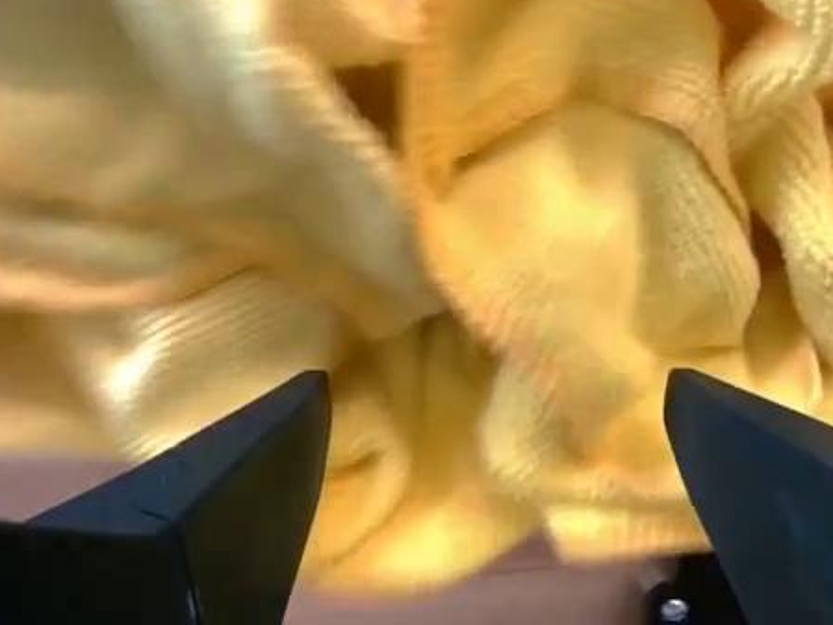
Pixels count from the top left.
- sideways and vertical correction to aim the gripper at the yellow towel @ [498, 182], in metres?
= 0.002 to the left, then 0.038 up
